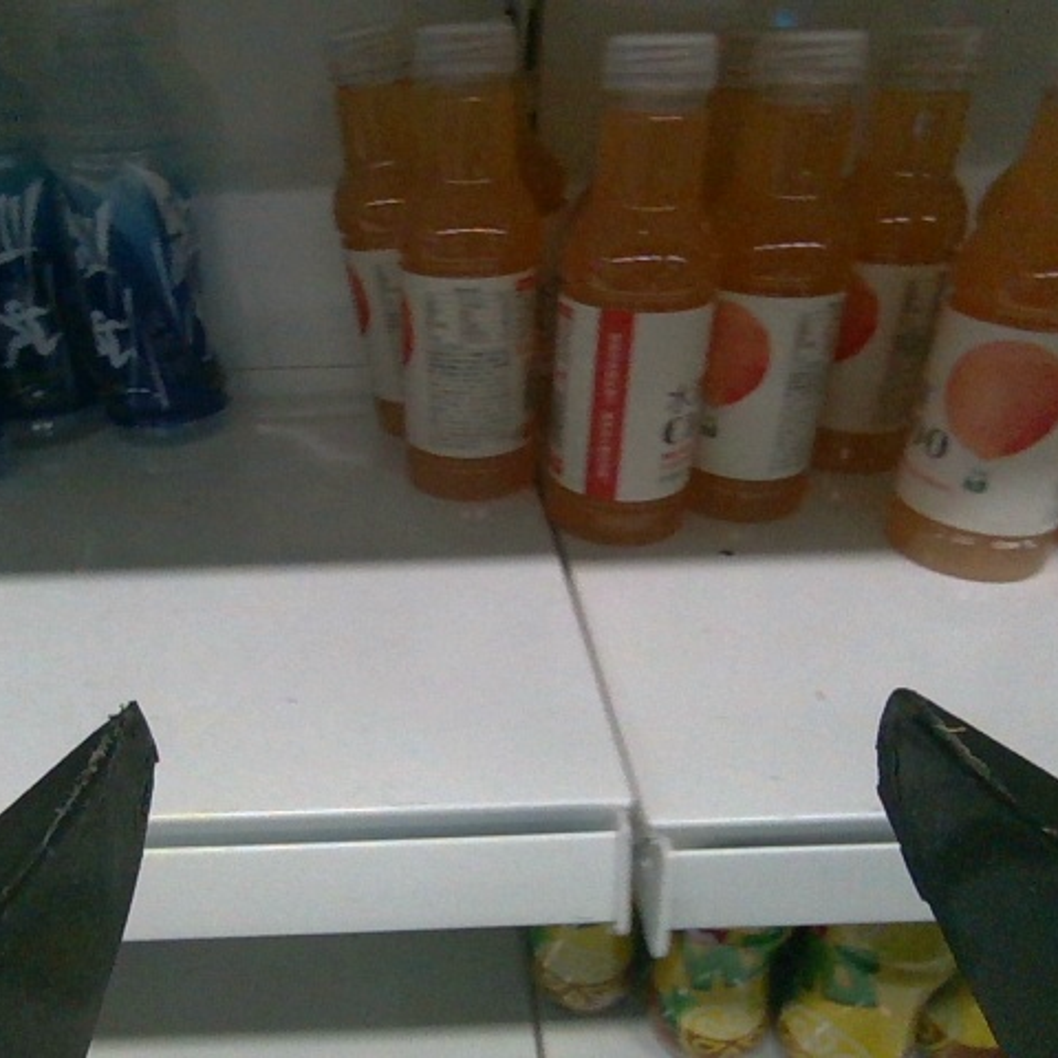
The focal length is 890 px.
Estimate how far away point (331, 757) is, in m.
0.281
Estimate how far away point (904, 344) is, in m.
0.406
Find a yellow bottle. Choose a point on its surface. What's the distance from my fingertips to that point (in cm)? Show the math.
Where the fingertips would meet: pixel (504, 752), depth ≈ 10.0 cm
Yellow bottle: pixel (470, 252), depth ≈ 37.1 cm
Forward = object depth − fingertip depth = 37.1 − 10.0 = 27.1 cm
Right of the fingertips ≈ 0.9 cm
Down from the fingertips ≈ -14.9 cm
Straight-line distance = √(forward² + right² + down²) = √(27.1² + 0.9² + (-14.9)²) = 30.9 cm
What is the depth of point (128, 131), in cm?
41.4
